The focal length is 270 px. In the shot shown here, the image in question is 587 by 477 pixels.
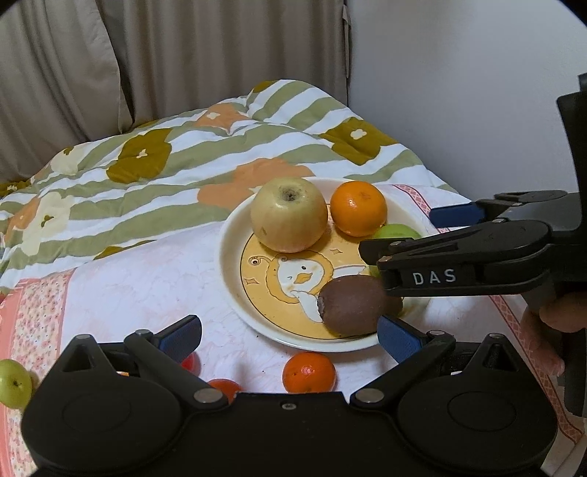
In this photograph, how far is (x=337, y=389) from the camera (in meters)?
0.188

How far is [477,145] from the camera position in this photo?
644 millimetres

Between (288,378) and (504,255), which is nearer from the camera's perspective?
(504,255)

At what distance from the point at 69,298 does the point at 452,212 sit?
40.5 cm

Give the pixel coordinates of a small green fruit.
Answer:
(13, 381)

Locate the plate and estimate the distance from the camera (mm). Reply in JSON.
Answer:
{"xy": [229, 257], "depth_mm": 247}

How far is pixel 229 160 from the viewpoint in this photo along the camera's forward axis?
2.298 ft

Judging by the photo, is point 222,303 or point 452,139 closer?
point 222,303

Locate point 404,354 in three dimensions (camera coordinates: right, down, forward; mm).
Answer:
(52, 44, 110)

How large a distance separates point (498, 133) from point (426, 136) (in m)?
0.327

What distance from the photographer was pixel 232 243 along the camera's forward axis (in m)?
0.258

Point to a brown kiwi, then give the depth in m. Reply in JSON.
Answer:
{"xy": [352, 305], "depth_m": 0.191}

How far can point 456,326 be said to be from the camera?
0.697ft

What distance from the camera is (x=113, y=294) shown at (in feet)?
0.819

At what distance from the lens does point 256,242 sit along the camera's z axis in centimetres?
28.0

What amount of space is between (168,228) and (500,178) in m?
0.901

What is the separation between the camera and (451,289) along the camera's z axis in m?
0.104

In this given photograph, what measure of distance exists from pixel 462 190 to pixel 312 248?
0.788 metres

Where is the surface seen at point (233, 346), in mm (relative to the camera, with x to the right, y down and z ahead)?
(-46, 76, 215)

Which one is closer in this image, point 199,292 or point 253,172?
point 199,292
